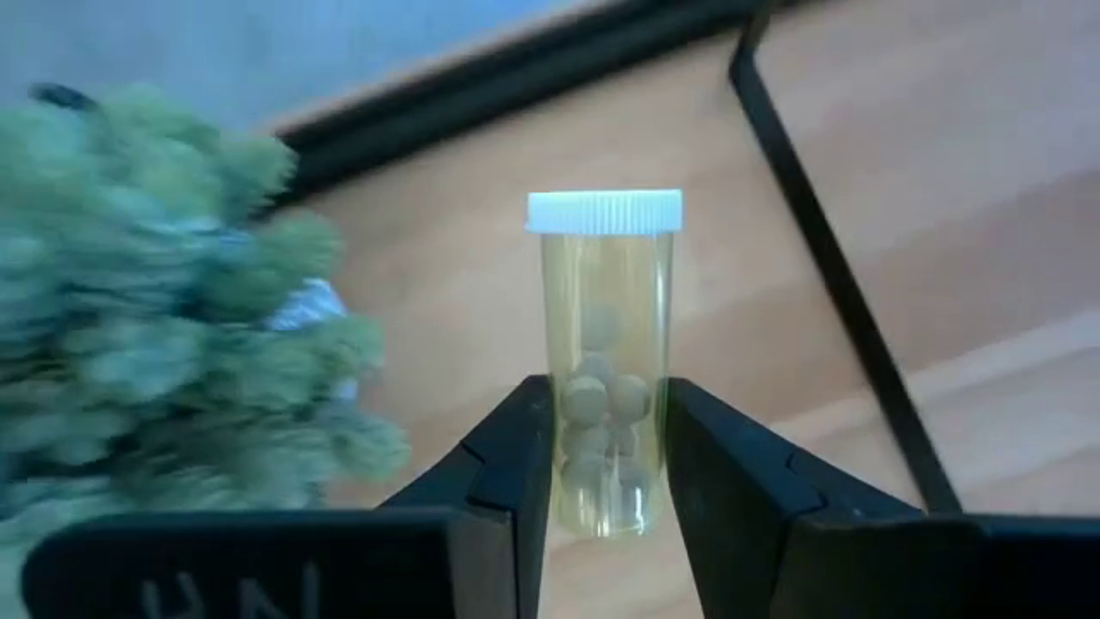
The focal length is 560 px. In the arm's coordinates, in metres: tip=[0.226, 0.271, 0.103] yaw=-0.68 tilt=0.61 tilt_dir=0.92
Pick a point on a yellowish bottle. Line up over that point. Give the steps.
Yellowish bottle: pixel (605, 229)
Going straight down, the gripper lands at: (606, 411)
Gap right in the picture ~ -0.002 m
Gap up in the picture ~ 0.028 m
Picture right, in the arm's axes = (cos(yaw), sin(yaw)) = (cos(-0.68), sin(-0.68)) = (0.778, -0.629)
Picture up, in the arm's axes = (-sin(yaw), cos(yaw)) = (0.629, 0.778)
Move = gap right * picture right + gap up * picture up = -0.002 * (0.778, -0.629) + 0.028 * (0.629, 0.778) = (0.016, 0.023) m
Goal = tip + move = (0.226, 0.271) + (0.016, 0.023) = (0.242, 0.294) m
Distance to move = sqrt(0.016**2 + 0.023**2) = 0.028 m
Lined up to begin with (within 0.02 m)? 0.028 >= 0.02, so no
